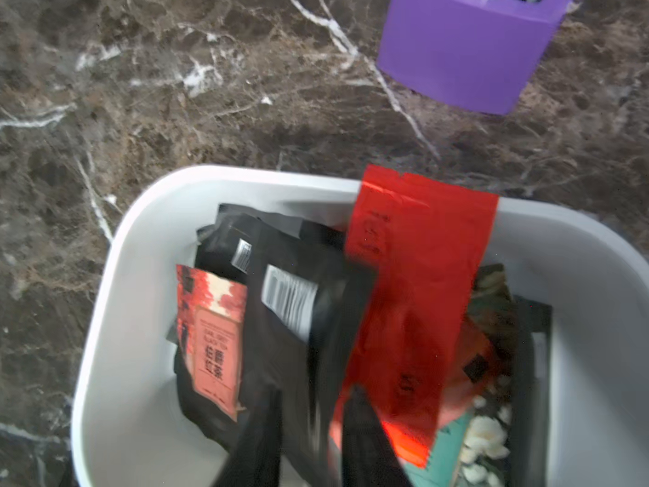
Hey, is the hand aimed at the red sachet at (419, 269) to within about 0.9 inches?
Nope.
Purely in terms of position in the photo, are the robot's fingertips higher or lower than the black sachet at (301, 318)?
Lower.
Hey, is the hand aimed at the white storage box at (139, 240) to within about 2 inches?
Nope.
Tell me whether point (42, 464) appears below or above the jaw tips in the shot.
Below.
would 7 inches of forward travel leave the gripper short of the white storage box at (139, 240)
Nope.
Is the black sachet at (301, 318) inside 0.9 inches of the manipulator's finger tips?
Nope.
